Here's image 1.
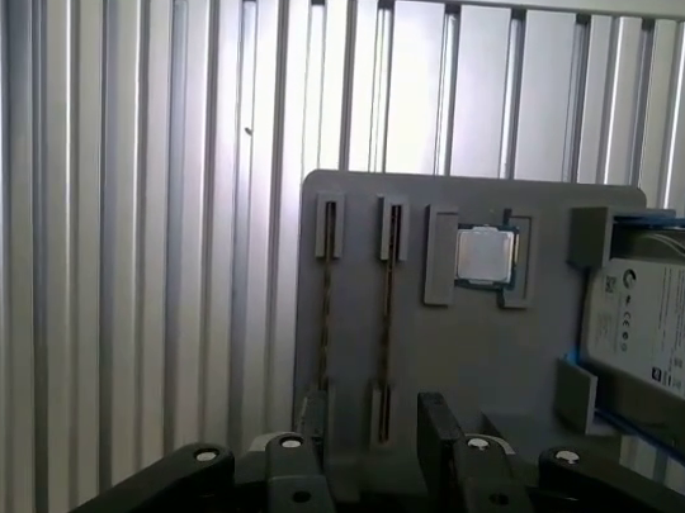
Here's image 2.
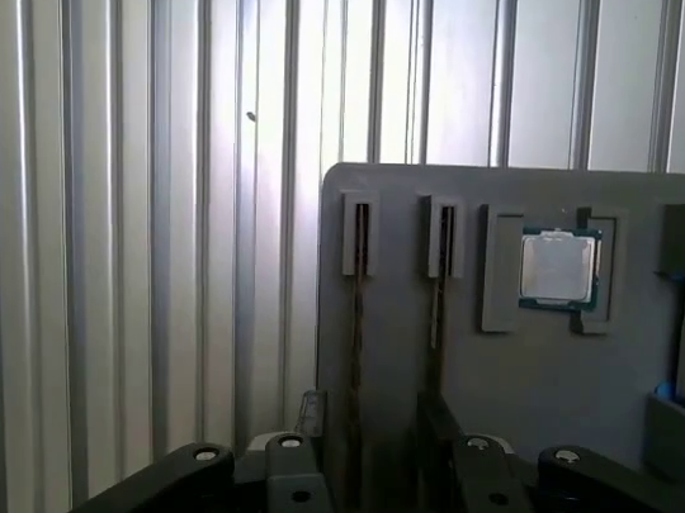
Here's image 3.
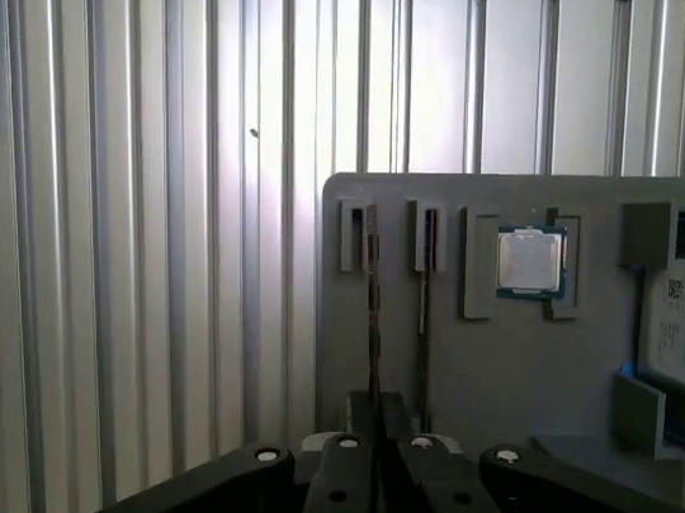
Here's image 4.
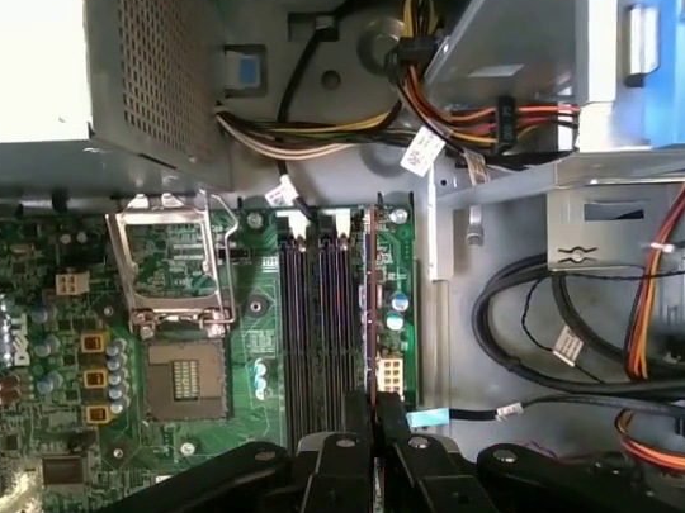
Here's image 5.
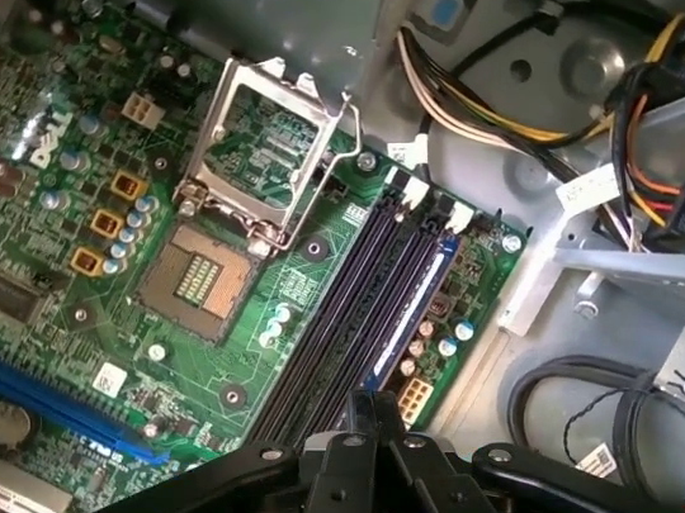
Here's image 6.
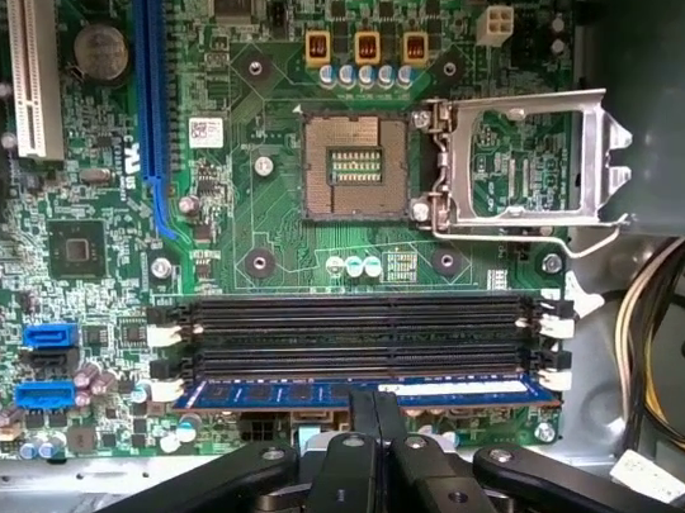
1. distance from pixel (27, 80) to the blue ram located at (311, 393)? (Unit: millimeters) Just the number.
151
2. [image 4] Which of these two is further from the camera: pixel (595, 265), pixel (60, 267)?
pixel (60, 267)
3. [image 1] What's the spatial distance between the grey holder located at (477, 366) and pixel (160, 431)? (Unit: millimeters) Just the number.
200
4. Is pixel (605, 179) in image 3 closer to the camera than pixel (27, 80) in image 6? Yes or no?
No.
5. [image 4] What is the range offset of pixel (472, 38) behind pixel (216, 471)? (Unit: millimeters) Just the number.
61
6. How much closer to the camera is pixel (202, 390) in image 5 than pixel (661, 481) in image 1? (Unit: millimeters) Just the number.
104
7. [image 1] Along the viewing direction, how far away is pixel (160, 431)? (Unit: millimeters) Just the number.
307
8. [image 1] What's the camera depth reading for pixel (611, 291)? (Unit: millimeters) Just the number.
273
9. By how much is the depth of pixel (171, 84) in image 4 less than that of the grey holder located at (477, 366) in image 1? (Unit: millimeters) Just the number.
138
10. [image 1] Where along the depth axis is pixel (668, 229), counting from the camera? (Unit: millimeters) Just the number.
236
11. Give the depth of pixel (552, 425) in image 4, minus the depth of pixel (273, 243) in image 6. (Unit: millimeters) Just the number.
74
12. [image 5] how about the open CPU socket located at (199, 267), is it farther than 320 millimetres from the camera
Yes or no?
No.
